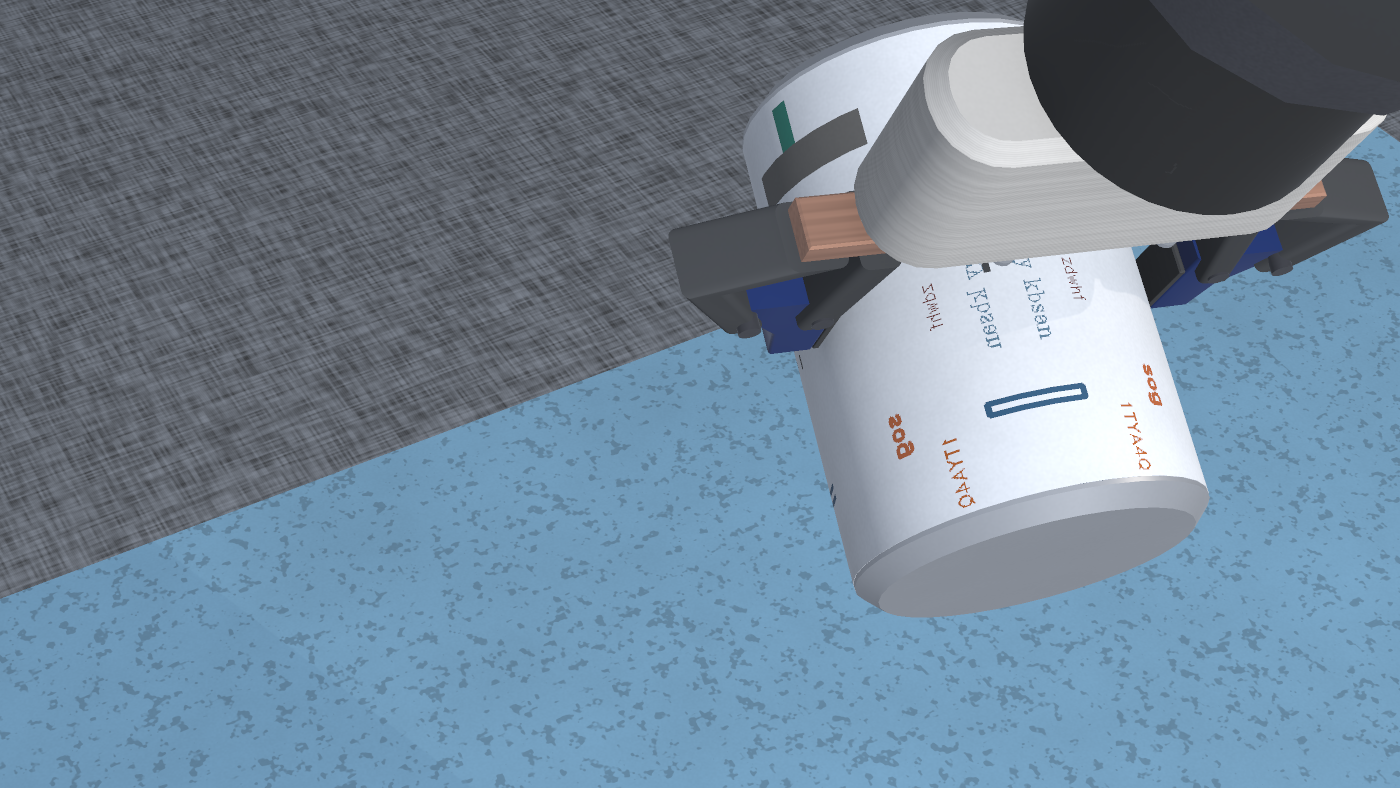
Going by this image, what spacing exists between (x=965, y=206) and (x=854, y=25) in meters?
1.905

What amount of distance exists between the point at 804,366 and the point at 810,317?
35 millimetres

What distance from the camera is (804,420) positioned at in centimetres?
63.5

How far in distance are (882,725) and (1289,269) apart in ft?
0.545

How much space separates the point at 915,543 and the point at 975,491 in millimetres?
16

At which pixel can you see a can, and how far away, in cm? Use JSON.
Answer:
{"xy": [975, 379], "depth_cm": 42.0}

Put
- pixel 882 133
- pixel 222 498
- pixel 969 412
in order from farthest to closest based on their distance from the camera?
pixel 222 498 → pixel 969 412 → pixel 882 133

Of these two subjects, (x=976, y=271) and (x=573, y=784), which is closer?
(x=976, y=271)

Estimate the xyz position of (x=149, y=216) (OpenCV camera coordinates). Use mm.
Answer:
(-498, -161, 1979)

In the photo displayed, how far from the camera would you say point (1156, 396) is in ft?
1.408

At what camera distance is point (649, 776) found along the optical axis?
0.538 m

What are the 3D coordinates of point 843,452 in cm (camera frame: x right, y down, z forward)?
(2.9, 1.2, 43.8)

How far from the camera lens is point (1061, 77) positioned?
0.350 metres

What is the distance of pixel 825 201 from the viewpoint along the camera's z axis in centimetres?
39.8

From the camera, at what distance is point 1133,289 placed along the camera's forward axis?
441 mm

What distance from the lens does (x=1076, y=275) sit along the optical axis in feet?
1.410

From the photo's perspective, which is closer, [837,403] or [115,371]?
[837,403]

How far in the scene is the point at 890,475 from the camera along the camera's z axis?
42.5 centimetres
